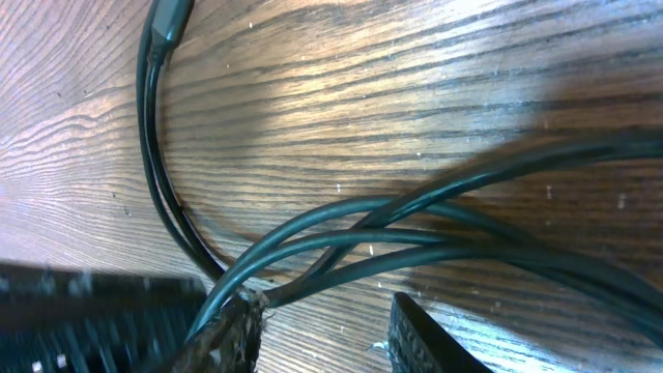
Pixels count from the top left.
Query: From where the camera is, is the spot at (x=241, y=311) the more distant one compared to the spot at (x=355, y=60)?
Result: no
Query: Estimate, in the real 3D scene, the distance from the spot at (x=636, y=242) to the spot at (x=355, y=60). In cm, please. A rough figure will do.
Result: 8 cm
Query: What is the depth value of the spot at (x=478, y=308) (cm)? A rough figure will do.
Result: 9 cm
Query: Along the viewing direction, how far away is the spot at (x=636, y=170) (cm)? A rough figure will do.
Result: 7 cm
